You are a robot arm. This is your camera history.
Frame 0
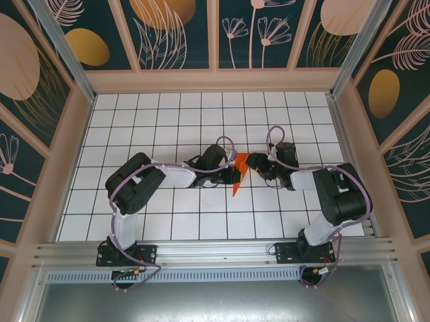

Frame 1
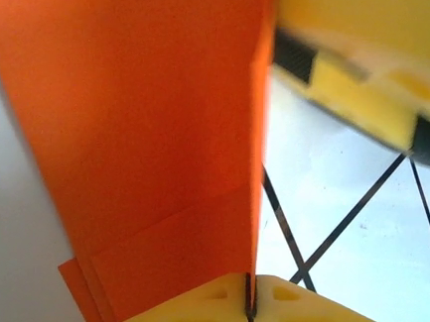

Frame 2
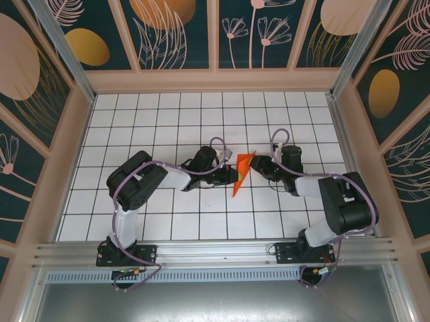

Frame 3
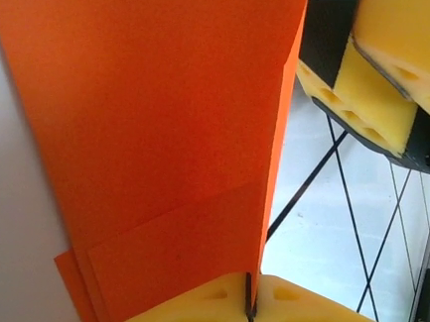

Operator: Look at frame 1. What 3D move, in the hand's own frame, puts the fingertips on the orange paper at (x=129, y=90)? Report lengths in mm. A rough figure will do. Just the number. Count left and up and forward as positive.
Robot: [31, 42, 28]
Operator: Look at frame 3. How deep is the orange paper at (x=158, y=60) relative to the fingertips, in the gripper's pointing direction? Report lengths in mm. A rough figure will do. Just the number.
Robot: 36
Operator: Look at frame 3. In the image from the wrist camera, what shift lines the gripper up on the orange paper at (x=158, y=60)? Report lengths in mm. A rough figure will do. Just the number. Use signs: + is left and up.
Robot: [25, 47]
